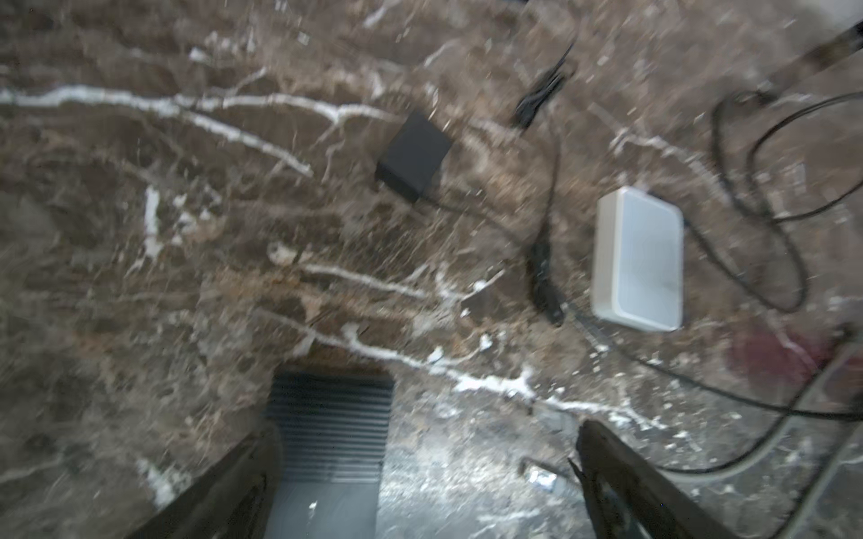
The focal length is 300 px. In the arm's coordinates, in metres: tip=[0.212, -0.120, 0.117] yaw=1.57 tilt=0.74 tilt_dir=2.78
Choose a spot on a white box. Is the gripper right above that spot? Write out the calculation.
White box: pixel (636, 287)
Where the gripper would land: (378, 396)
Error right in the image ≈ 0.205 m
Error up in the image ≈ 0.067 m
Image right, in the arm's axes = (cos(yaw), sin(yaw)) = (cos(1.57), sin(1.57)) = (0.001, 1.000)
Image up, in the arm's axes = (-sin(yaw), cos(yaw)) = (-1.000, 0.001)
Move = error right * image right + error up * image up = 0.205 * (0.001, 1.000) + 0.067 * (-1.000, 0.001) = (-0.067, 0.205) m
Goal = tip + move = (0.212, -0.120) + (-0.067, 0.205) = (0.145, 0.085) m
Distance to move = sqrt((-0.067)^2 + 0.205^2) = 0.216 m
Lined up (within 0.02 m)? 0.216 >= 0.02, so no
